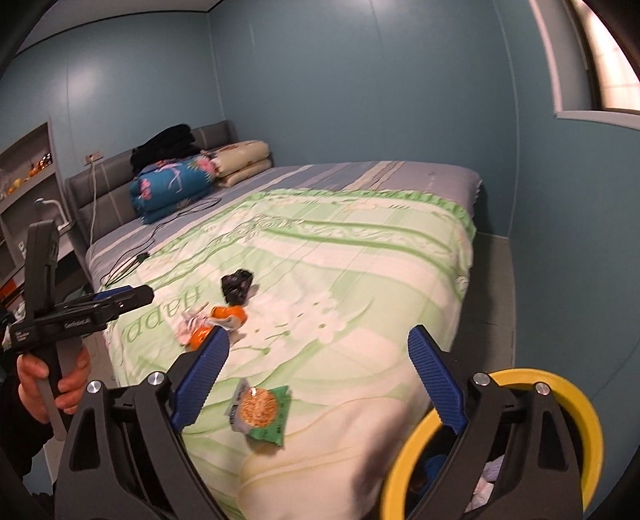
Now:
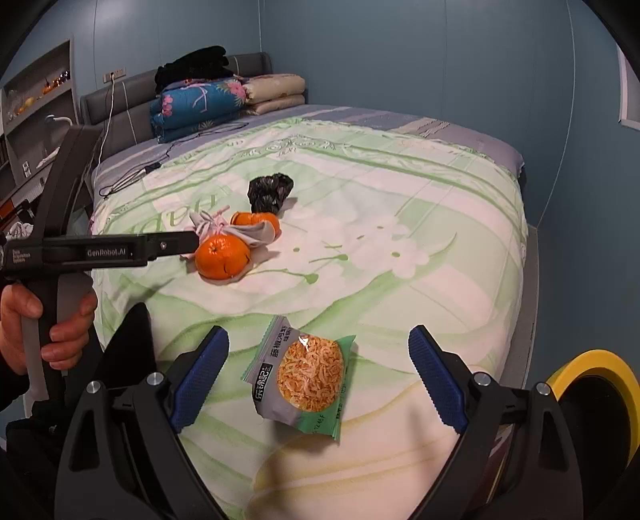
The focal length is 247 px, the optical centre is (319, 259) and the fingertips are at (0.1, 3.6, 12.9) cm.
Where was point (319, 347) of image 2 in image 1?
[260, 393]
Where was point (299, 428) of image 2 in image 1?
[253, 436]
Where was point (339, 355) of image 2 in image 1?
[272, 397]
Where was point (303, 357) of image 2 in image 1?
[251, 399]
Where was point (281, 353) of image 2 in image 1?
[241, 398]
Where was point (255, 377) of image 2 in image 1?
[230, 412]
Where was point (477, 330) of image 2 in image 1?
[382, 371]
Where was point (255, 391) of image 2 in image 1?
[230, 419]
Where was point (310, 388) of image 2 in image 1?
[256, 414]
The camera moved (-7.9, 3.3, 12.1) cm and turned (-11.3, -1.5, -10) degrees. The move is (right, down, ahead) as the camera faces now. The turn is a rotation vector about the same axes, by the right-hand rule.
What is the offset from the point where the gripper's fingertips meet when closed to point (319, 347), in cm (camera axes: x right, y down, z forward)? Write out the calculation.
Same point in image 1: (260, 393)
Lens distortion: too large to triangulate
Depth ≈ 14.1 cm
Right of the camera ≈ 0.0 cm
Down from the camera ≈ 5.3 cm
Offset = (right, down, depth) − fingertips = (0.0, 5.3, 14.1) − (0.1, 3.6, 12.9) = (-0.1, 1.7, 1.2) cm
Between the fingers? no
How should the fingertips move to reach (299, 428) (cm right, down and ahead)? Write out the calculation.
Same point in image 1: (253, 436)
Lens distortion: too large to triangulate
Depth ≈ 11.2 cm
Right of the camera ≈ -1.1 cm
Down from the camera ≈ 9.2 cm
Offset = (right, down, depth) − fingertips = (-1.1, 9.2, 11.2) − (0.1, 3.6, 12.9) = (-1.2, 5.6, -1.7) cm
Between the fingers? no
